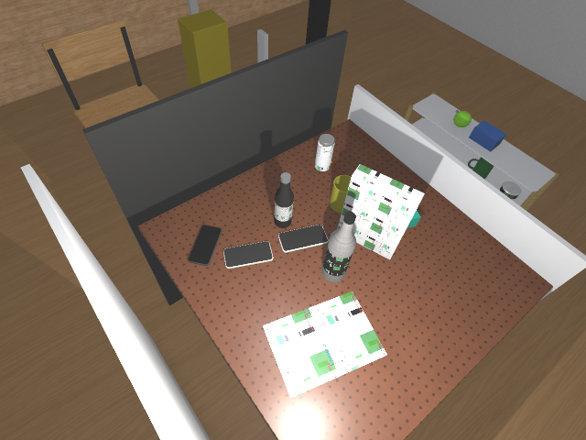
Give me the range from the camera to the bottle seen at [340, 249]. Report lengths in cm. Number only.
107
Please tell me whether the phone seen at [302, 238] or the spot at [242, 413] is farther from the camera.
spot at [242, 413]
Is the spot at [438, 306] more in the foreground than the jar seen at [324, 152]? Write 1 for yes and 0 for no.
1
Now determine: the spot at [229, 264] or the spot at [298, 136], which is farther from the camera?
spot at [298, 136]
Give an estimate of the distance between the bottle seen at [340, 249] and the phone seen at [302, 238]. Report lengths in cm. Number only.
25
